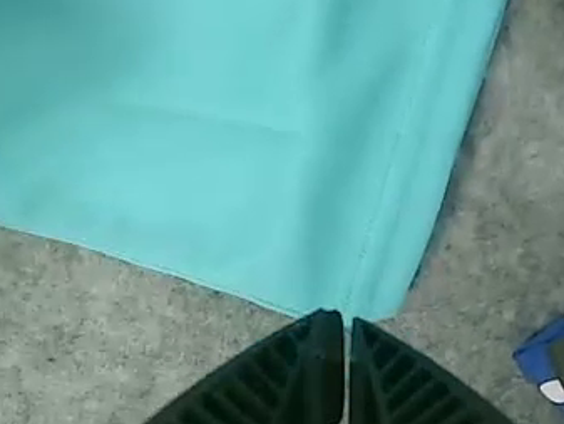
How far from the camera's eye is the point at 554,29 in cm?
21.2

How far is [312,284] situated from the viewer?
24.3 centimetres

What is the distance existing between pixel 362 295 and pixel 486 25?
3.64 inches

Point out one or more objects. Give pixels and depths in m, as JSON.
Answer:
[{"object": "teal shirt", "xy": [179, 9], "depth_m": 0.224}]

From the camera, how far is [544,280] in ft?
0.772

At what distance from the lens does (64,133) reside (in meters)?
0.238

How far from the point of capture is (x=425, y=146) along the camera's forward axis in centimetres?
22.7

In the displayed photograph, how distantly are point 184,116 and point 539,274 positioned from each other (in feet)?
0.399

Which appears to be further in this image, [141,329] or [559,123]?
[141,329]

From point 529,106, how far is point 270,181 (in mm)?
83

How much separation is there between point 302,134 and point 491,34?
6.4 cm

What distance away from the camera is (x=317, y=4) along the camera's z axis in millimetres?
218

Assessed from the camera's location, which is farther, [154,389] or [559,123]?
[154,389]

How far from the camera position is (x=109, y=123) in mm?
236

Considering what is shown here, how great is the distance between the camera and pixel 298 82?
226 mm

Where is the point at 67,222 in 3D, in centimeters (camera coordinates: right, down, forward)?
(-6.5, 0.3, 24.7)

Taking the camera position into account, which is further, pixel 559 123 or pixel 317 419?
pixel 559 123

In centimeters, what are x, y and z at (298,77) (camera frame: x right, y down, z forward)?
(0.5, -4.0, 22.5)
